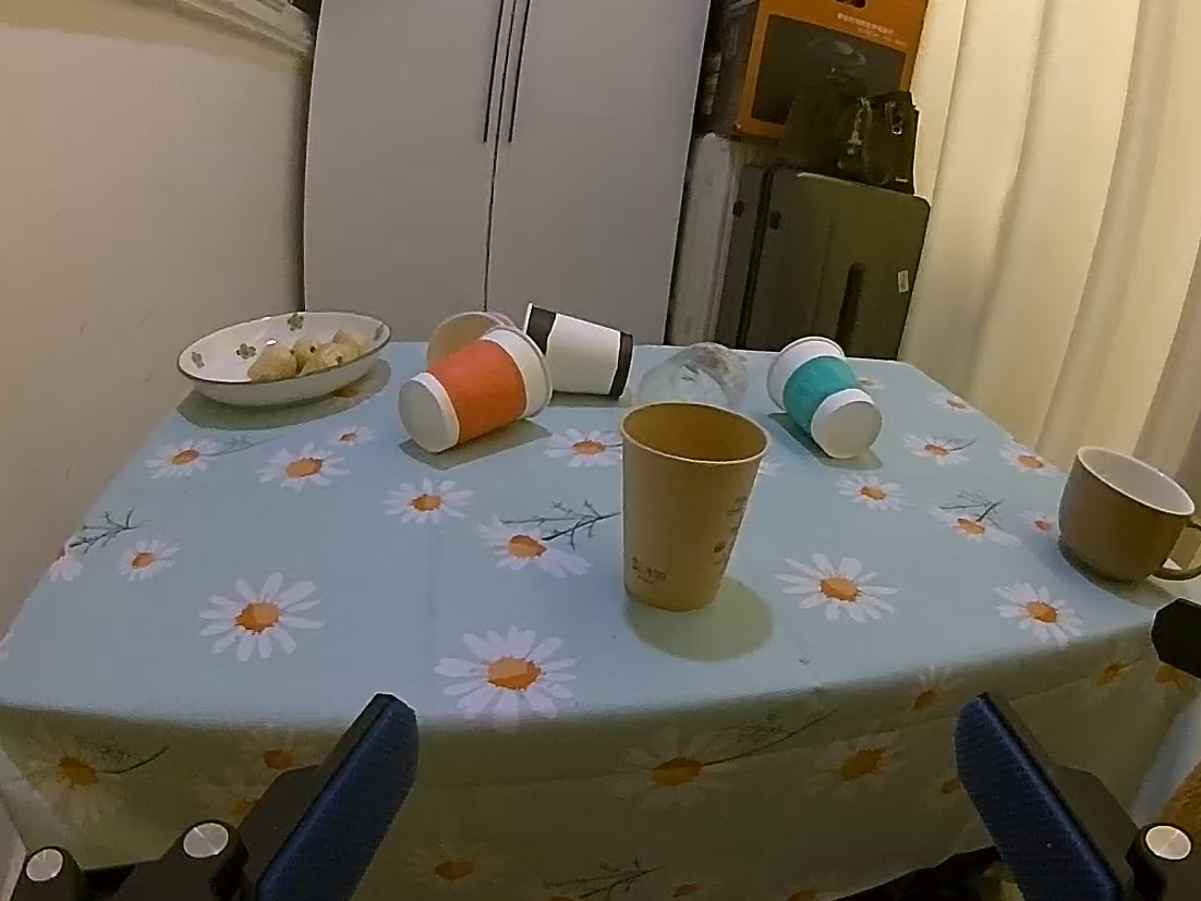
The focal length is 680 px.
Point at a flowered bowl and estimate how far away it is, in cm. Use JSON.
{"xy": [218, 357], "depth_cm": 51.7}
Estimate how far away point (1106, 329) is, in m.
0.98
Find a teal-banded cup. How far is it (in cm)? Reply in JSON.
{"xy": [811, 382], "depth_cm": 53.0}
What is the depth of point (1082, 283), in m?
1.04
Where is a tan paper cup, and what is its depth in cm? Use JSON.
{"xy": [690, 461], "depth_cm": 28.7}
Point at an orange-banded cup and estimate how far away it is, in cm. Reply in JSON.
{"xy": [490, 382], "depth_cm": 44.6}
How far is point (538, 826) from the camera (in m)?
0.29
